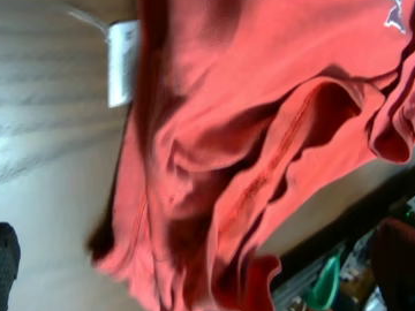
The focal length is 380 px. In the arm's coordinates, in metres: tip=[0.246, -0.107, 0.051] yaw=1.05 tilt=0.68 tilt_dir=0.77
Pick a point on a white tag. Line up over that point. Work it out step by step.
White tag: at (121, 61)
Spot straight below the gripper: (87, 120)
Gap right in the picture: about 0.015 m
Gap up in the picture: about 0.019 m
Picture right, in the arm's axes = (cos(yaw), sin(yaw)) = (cos(1.05), sin(1.05)) = (0.498, 0.867)
Picture up, in the arm's axes = (-sin(yaw), cos(yaw)) = (-0.867, 0.498)
Move = gap right * picture right + gap up * picture up = 0.015 * (0.498, 0.867) + 0.019 * (-0.867, 0.498) = (-0.009, 0.022) m
Goal = tip + move = (0.246, -0.107) + (-0.009, 0.022) = (0.237, -0.085) m
Length of the move = sqrt((-0.009)^2 + 0.022^2) = 0.024 m
Lined up to begin with (within 0.02 m)? 0.024 >= 0.02, so no
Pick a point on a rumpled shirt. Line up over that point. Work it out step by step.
Rumpled shirt: at (286, 73)
Spot straight below the gripper: (87, 120)
Gap right in the picture: about 0.084 m
Gap up in the picture: about -0.001 m
Picture right, in the arm's axes = (cos(yaw), sin(yaw)) = (cos(1.05), sin(1.05)) = (0.498, 0.867)
Picture up, in the arm's axes = (-sin(yaw), cos(yaw)) = (-0.867, 0.498)
Move = gap right * picture right + gap up * picture up = 0.084 * (0.498, 0.867) + (-0.001) * (-0.867, 0.498) = (0.043, 0.072) m
Goal = tip + move = (0.246, -0.107) + (0.043, 0.072) = (0.289, -0.035) m
Length of the move = sqrt(0.043^2 + 0.072^2) = 0.084 m
Lined up to begin with (within 0.02 m)? 0.084 >= 0.02, so no
